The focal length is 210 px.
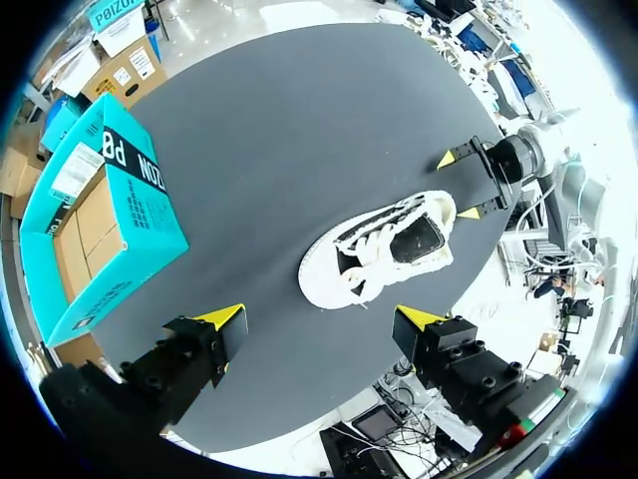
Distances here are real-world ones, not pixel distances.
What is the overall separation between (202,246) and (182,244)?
0.030m

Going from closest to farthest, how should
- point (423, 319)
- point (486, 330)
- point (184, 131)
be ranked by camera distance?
point (423, 319)
point (184, 131)
point (486, 330)

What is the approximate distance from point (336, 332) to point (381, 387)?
1.008m

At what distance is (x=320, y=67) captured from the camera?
317mm

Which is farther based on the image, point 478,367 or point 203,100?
point 203,100

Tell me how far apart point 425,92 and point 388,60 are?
118 millimetres

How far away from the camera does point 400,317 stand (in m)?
0.099

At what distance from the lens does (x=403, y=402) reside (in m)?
0.845

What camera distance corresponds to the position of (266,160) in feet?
0.937

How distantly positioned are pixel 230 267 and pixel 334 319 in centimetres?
16.4

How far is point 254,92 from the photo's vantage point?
289 millimetres

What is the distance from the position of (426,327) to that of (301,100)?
0.359 m

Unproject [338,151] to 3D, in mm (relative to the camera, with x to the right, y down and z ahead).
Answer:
(27, -130, 308)

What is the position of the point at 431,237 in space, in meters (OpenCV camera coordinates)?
(0.120, 0.002, 0.208)

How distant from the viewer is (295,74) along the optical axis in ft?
1.004

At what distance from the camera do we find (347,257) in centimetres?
24.1

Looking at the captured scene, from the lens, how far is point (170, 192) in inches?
10.00

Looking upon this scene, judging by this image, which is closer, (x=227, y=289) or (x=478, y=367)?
(x=478, y=367)

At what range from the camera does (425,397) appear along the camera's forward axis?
0.762 meters

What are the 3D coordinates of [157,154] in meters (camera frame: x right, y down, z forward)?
(-0.271, -0.133, 0.251)

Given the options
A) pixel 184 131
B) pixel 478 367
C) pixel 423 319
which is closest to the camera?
pixel 478 367

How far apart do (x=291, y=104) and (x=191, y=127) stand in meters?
0.171

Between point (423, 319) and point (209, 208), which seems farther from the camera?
point (209, 208)
